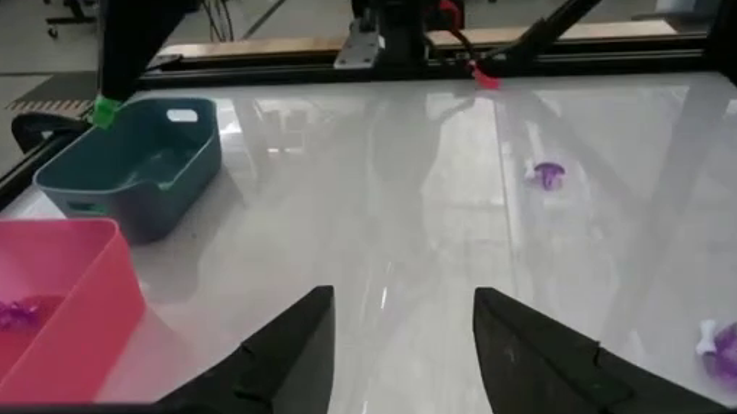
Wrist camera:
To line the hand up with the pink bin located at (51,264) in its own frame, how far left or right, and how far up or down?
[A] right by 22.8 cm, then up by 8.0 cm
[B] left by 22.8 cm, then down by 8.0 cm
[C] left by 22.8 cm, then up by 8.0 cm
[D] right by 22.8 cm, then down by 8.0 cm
[B] left by 22.8 cm, then down by 8.0 cm
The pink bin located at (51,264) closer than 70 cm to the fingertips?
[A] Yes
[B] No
[A] Yes
